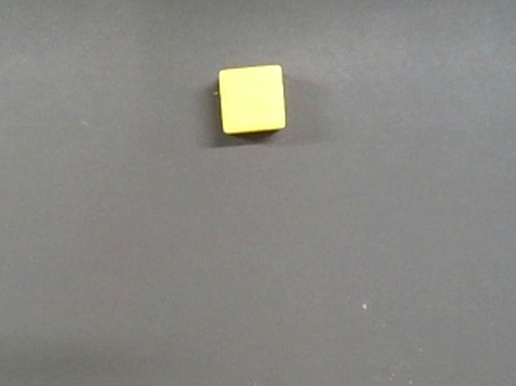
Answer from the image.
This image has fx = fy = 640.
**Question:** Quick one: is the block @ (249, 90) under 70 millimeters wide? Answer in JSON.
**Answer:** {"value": true}

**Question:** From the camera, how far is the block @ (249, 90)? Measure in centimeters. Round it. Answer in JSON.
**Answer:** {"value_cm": 51}

